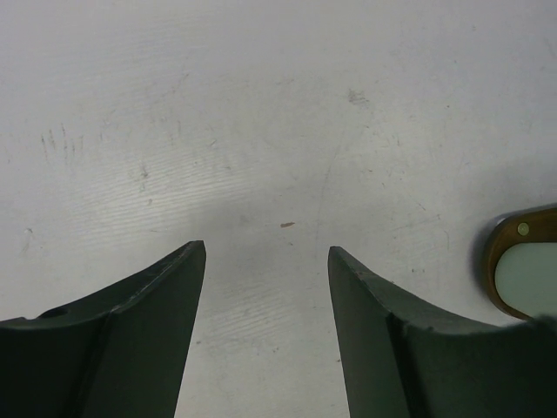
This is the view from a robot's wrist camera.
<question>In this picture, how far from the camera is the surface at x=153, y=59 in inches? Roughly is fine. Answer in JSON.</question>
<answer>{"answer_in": 11}</answer>
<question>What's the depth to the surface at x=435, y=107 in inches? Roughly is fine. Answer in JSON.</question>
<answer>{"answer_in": 13}</answer>
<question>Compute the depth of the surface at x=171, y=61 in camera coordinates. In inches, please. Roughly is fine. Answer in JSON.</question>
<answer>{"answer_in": 11}</answer>
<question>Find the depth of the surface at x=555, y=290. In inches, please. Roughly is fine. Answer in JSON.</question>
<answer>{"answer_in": 9}</answer>
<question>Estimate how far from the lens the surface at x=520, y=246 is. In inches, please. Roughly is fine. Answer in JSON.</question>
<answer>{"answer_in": 12}</answer>
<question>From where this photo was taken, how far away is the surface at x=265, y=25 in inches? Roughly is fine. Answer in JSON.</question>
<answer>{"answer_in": 11}</answer>
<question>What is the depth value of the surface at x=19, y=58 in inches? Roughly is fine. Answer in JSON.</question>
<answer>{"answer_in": 10}</answer>
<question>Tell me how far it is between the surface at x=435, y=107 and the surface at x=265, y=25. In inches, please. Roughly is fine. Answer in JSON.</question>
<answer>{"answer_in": 7}</answer>
